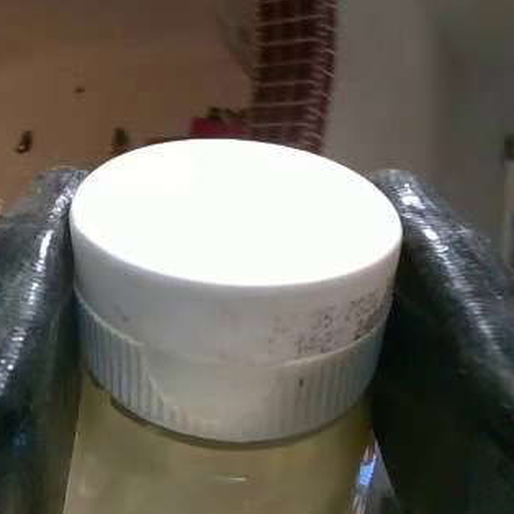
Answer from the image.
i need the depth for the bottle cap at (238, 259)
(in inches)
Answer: 2.6 inches from the camera.
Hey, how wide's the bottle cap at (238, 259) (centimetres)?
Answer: Around 3.2 centimetres across.
